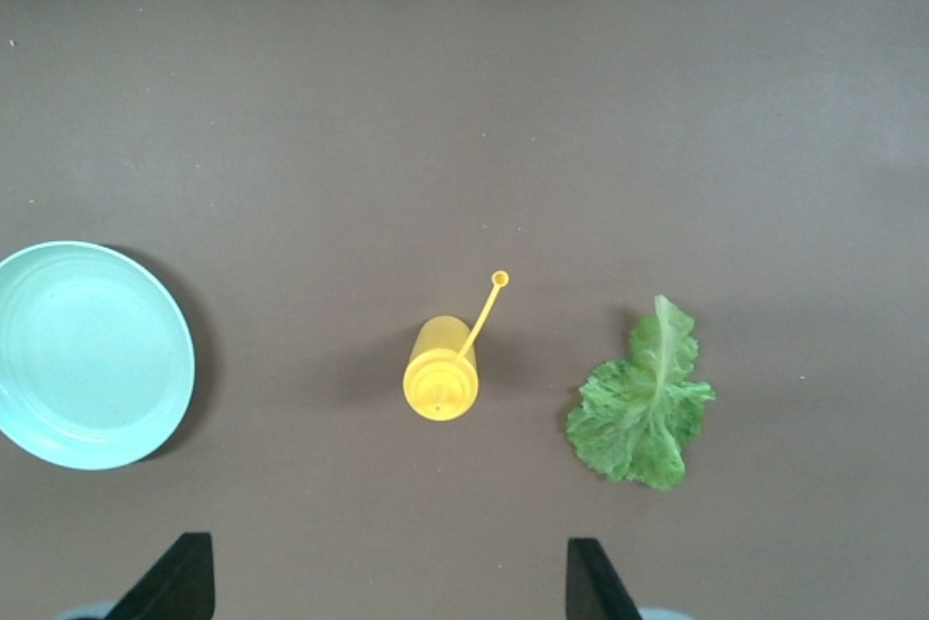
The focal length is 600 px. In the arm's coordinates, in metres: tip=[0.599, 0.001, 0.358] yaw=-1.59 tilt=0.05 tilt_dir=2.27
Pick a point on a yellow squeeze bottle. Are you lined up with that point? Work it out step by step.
Yellow squeeze bottle: at (439, 379)
Where the gripper would land: (426, 377)
Offset right in the image ≈ 0.008 m
Offset up in the image ≈ -0.001 m
Image right, in the arm's axes = (cos(yaw), sin(yaw)) = (cos(-1.59), sin(-1.59)) = (-0.019, -1.000)
Image up, in the arm's axes = (-sin(yaw), cos(yaw)) = (1.000, -0.019)
Move = offset right × image right + offset up × image up = 0.008 × (-0.019, -1.000) + (-0.001) × (1.000, -0.019) = (-0.001, -0.008) m
Goal = tip + move = (0.599, 0.001) + (-0.001, -0.008) = (0.598, -0.007) m
Length of the move = √((-0.001)² + (-0.008)²) = 0.008 m
Lined up (within 0.02 m)? 0.008 < 0.02, so yes
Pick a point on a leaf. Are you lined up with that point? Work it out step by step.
Leaf: at (634, 422)
Where the gripper would land: (426, 377)
Offset right in the image ≈ 0.169 m
Offset up in the image ≈ -0.071 m
Image right, in the arm's axes = (cos(yaw), sin(yaw)) = (cos(-1.59), sin(-1.59)) = (-0.019, -1.000)
Image up, in the arm's axes = (-sin(yaw), cos(yaw)) = (1.000, -0.019)
Move = offset right × image right + offset up × image up = 0.169 × (-0.019, -1.000) + (-0.071) × (1.000, -0.019) = (-0.074, -0.168) m
Goal = tip + move = (0.599, 0.001) + (-0.074, -0.168) = (0.525, -0.167) m
Length of the move = √((-0.074)² + (-0.168)²) = 0.184 m
Lined up (within 0.02 m)? 0.184 ≥ 0.02, so no
